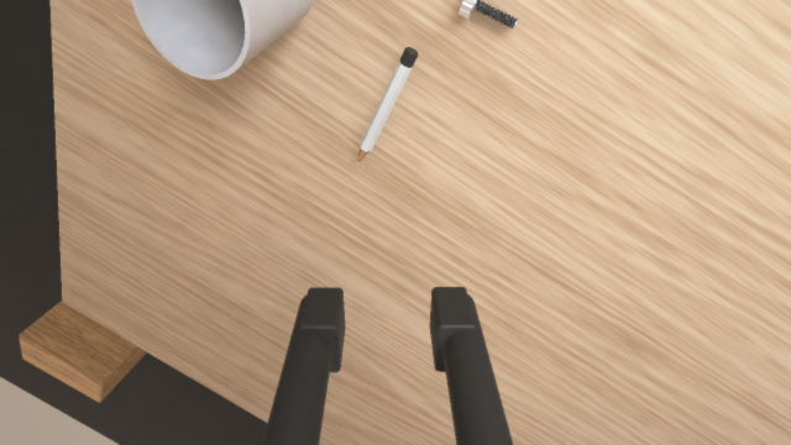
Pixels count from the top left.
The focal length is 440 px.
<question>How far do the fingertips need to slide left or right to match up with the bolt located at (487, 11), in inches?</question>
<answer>Right by 2.4 inches</answer>
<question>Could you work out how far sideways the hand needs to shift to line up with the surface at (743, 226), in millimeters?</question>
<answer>Right by 249 millimeters</answer>
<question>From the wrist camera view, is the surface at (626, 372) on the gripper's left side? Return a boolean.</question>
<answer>False</answer>
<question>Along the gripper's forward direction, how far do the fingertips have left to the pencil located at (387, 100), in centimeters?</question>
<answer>Approx. 22.4 centimeters</answer>
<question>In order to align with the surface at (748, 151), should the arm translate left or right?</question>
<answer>Right</answer>
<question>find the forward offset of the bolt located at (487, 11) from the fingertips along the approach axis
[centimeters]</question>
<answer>Approx. 19.4 centimeters</answer>
